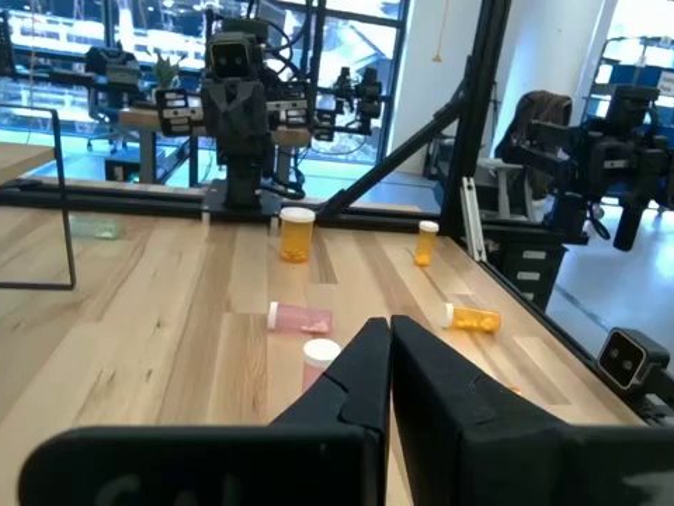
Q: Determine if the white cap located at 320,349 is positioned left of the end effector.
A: Yes.
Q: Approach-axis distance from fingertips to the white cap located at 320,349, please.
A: 18.4 cm.
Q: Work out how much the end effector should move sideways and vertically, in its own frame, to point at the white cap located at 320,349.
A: 2.9 cm left and 11.6 cm down.
